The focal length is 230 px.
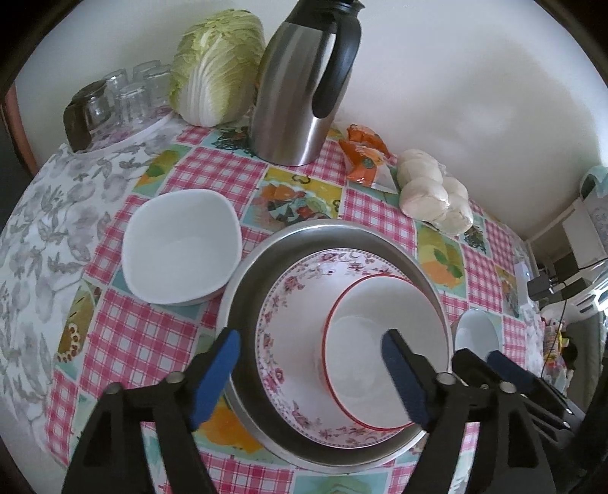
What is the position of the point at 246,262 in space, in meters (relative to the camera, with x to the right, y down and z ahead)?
(-0.049, -0.004, 0.183)

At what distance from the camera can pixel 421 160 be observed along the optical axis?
333 mm

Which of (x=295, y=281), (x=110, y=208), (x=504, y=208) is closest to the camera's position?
(x=295, y=281)

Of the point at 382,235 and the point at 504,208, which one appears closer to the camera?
the point at 382,235

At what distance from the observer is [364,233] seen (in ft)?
0.780

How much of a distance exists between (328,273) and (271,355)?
9.4 centimetres

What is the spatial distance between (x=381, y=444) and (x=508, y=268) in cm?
52.4

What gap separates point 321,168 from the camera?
352mm

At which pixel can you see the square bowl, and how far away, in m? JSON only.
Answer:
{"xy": [182, 247], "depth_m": 0.232}

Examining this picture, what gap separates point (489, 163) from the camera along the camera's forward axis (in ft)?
1.337

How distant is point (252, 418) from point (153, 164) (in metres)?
0.349

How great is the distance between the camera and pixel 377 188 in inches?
13.49

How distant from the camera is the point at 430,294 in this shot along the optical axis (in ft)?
0.771

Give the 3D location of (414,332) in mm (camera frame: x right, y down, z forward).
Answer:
(93, 57, 183)

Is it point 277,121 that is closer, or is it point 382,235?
point 382,235

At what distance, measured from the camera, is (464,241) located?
386 millimetres

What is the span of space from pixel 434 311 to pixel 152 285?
0.251m

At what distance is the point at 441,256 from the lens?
340 millimetres
